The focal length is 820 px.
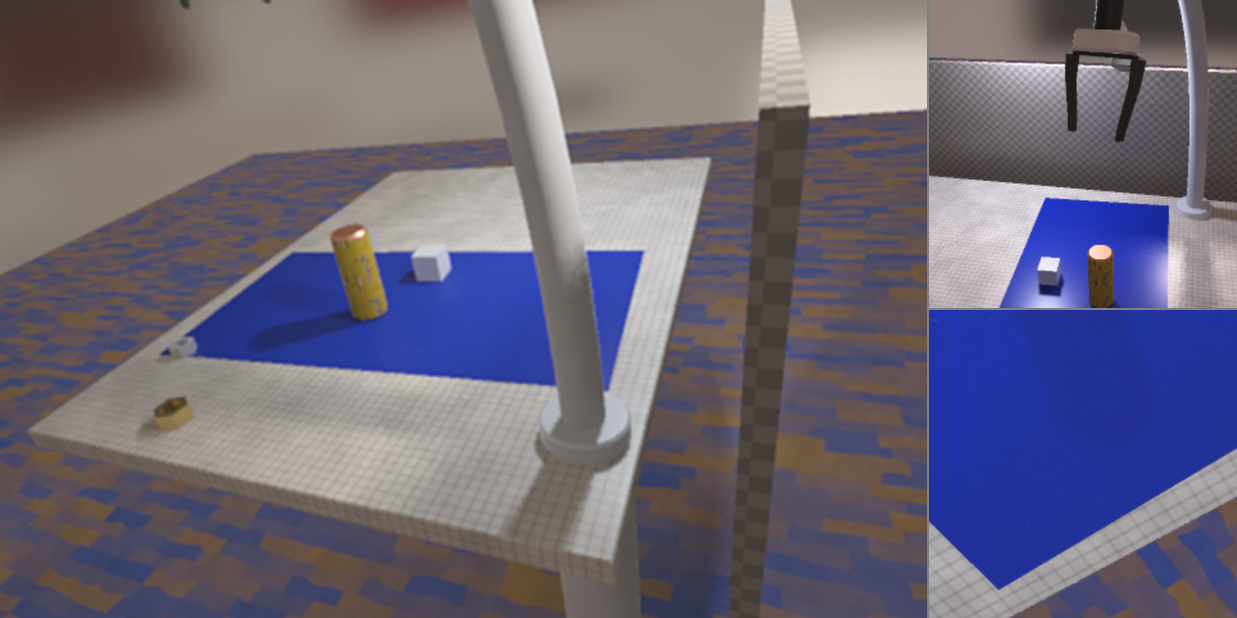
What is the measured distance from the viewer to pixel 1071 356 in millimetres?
547

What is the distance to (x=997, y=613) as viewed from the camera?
0.652 m

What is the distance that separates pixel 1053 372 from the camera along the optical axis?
1.811ft

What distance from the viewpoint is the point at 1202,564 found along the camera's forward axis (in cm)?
183.2
